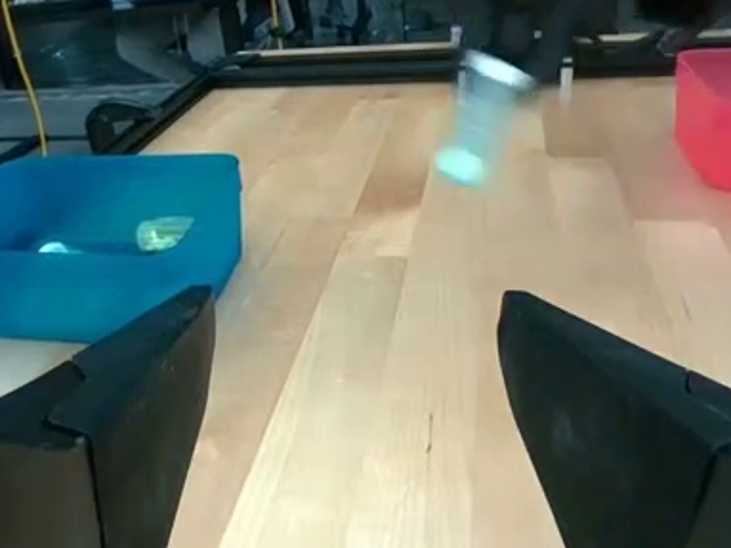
[request] How far do I need to slide sideways to line up with the blue bin at (117, 293) (cm)? Use a full sentence.
[reply] The TCP must translate sideways to align with the blue bin at (117, 293), by 11.0cm left.
[request] Need depth of the small pale greenish bottle at (476, 105) from the camera. In cm, please. Use a full sentence.
[reply] The small pale greenish bottle at (476, 105) has a depth from the camera of 30.3cm.
[request] pointing at the small pale greenish bottle at (476, 105): required horizontal and vertical move
In cm, please. Use a full sentence.
[reply] The end effector points straight at the small pale greenish bottle at (476, 105) after shifting 7.4cm right and 0.1cm up.
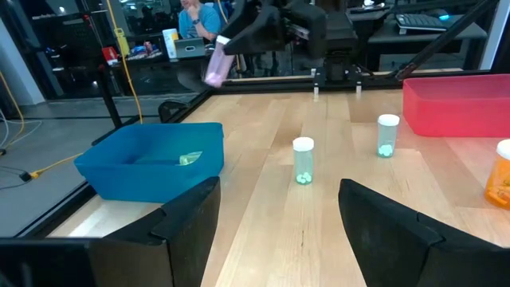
[request] How far do I need to slide sideways to line up with the held bottle (cm)? Use a full sentence.
[reply] The TCP must translate sideways to align with the held bottle, by 6.3cm left.
[request] Need depth of the held bottle from the camera. In cm, please. Use a full sentence.
[reply] The held bottle has a depth from the camera of 33.1cm.
